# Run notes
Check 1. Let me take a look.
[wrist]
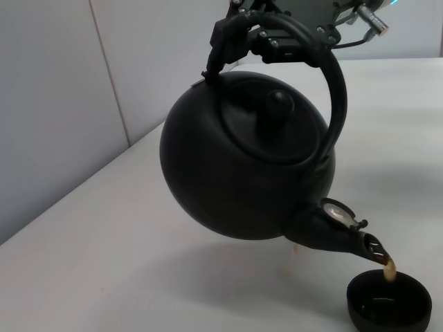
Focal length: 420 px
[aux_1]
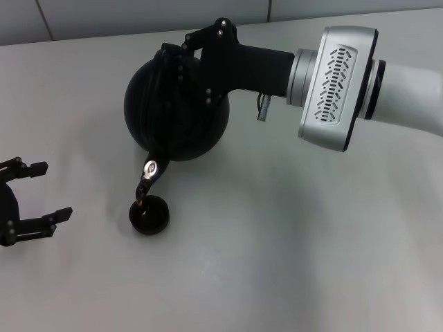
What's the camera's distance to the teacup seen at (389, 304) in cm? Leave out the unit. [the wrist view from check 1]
29.6

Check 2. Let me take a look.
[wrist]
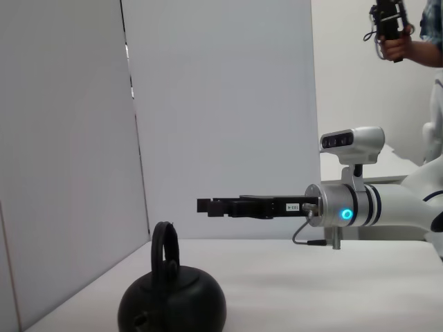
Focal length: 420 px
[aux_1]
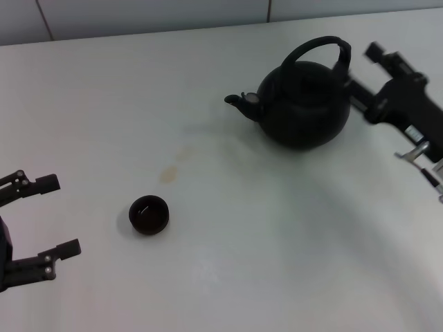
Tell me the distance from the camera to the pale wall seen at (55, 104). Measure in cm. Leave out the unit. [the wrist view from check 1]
51.0

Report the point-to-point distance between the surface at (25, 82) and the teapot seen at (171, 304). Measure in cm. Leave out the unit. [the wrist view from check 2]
41.0

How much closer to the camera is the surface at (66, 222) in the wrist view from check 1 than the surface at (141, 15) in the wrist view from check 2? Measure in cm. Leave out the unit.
44.1

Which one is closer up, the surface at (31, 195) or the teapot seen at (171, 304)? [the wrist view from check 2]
teapot seen at (171, 304)

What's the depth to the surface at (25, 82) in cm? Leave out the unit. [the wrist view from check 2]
64.5

